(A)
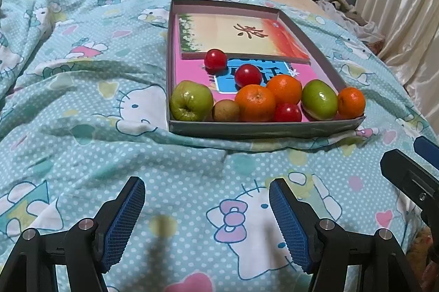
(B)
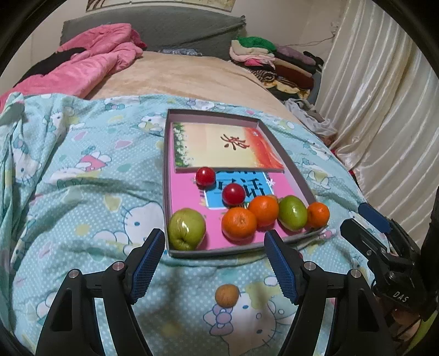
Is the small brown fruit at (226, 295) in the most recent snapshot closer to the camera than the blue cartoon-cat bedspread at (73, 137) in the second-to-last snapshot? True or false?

True

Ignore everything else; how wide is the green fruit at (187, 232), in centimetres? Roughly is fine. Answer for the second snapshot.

4

